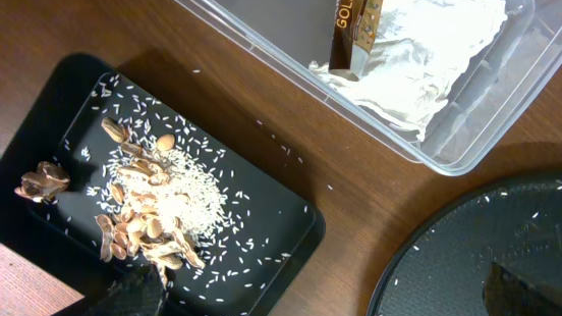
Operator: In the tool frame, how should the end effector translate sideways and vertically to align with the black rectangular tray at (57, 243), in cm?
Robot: Shift 26.7 centimetres to the left and 14.1 centimetres down.
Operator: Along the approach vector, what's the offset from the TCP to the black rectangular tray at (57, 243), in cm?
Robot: 18.5 centimetres ahead.
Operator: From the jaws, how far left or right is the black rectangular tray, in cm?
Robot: Looks like 26.7 centimetres to the left.
